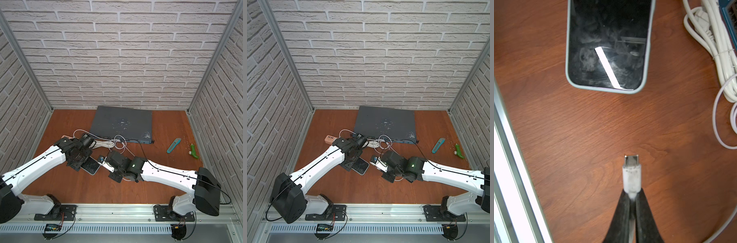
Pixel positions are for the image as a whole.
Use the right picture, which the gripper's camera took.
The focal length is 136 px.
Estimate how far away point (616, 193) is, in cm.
20.9
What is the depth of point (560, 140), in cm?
20.8
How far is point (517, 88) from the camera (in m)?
0.209
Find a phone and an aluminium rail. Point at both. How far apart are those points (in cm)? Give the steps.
Phone: at (609, 46), depth: about 11.5 cm
Aluminium rail: at (498, 168), depth: about 19.4 cm
Offset in the image plane: about 21.1 cm
Depth offset = 19.4 - 11.5 = 7.9 cm
Distance = sqrt(offset in the image plane^2 + depth offset^2) = sqrt(21.1^2 + 7.9^2) = 22.5 cm
